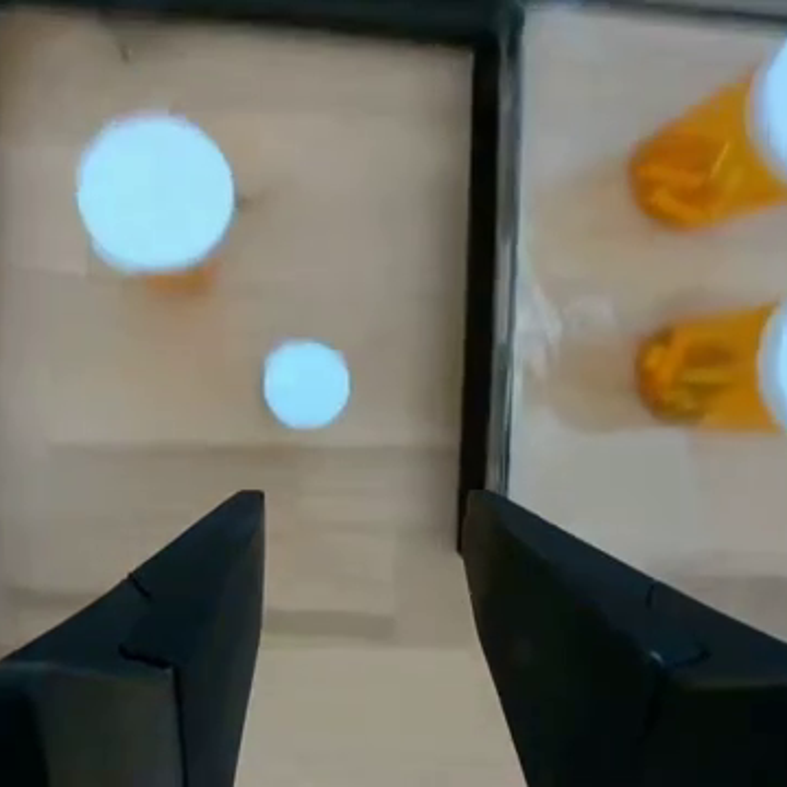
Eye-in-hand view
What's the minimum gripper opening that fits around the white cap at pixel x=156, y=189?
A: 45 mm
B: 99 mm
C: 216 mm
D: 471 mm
A
